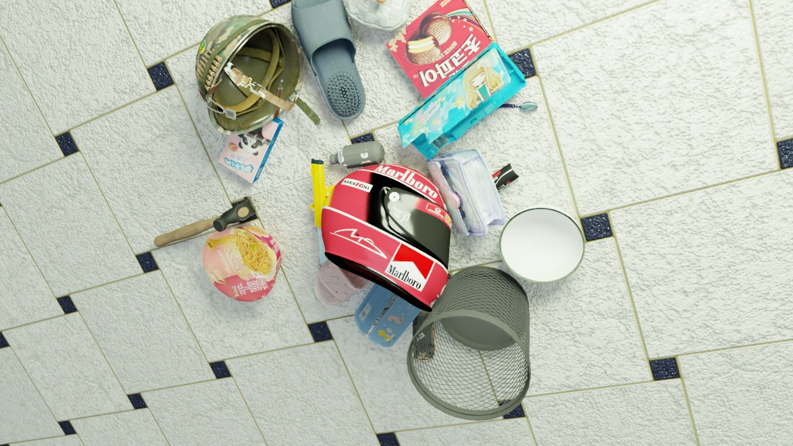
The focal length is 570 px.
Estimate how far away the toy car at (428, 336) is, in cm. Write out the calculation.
Endpoints: (423, 310), (424, 361)
Physical span ≈ 11.0 cm
Span in the image = √((424 − 423)² + (361 − 310)²) = 51 px
Depth = focal length × physical span / span in the image = 570 × 11.0 / 51 = 122.9 cm
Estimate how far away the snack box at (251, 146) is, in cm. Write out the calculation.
Endpoints: (277, 117), (248, 182)
Physical span ≈ 14.9 cm
Span in the image = √((277 − 248)² + (182 − 117)²) = 71 px
Depth = focal length × physical span / span in the image = 570 × 14.9 / 71 = 119.6 cm
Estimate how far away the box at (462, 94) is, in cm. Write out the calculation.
Endpoints: (403, 146), (509, 58)
Physical span ≈ 23.7 cm
Span in the image = √((509 − 403)² + (146 − 58)²) = 138 px
Depth = focal length × physical span / span in the image = 570 × 23.7 / 138 = 97.9 cm
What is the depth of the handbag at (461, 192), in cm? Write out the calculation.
Endpoints: (446, 153), (485, 234)
Physical span ≈ 16.9 cm
Span in the image = √((485 − 446)² + (234 − 153)²) = 90 px
Depth = focal length × physical span / span in the image = 570 × 16.9 / 90 = 107.0 cm
